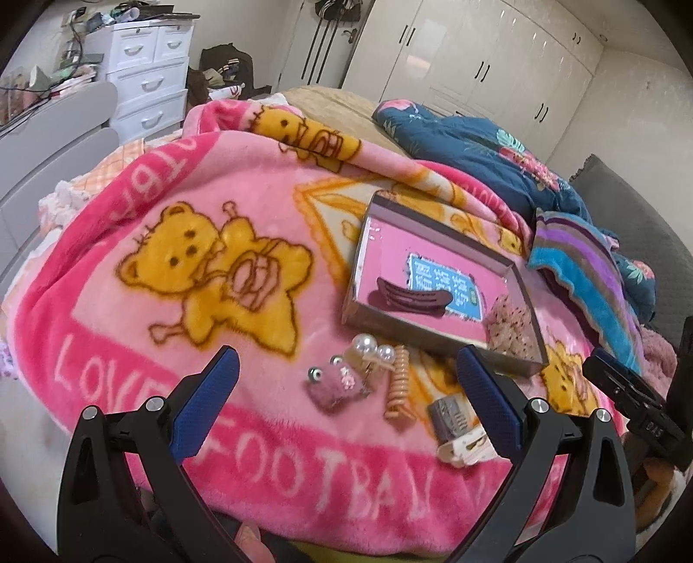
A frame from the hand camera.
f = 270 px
point (440, 152) depth beyond point (292, 110)	113 mm
point (445, 105) z-depth	2128 mm
point (454, 416) distance to camera	215 mm
